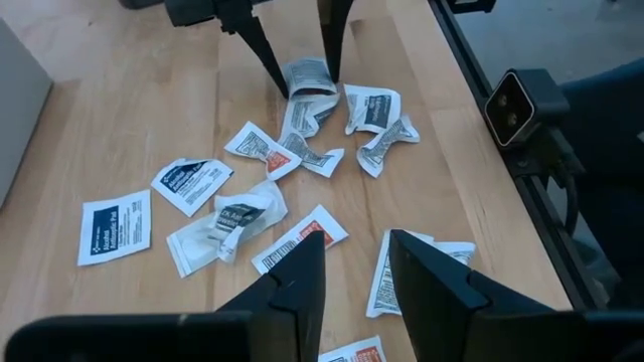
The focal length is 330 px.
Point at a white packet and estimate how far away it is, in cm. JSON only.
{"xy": [115, 225], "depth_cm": 24.3}
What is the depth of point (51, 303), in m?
0.22
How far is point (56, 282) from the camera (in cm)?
22.4
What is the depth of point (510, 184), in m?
0.24
